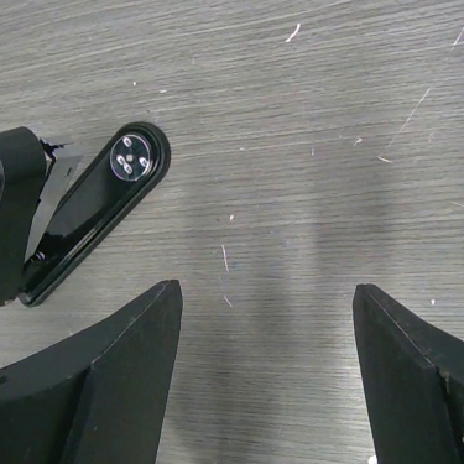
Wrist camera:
How far from the tips of my gripper is the stapler @ (36, 230)? [centimetres]
=> 18.7
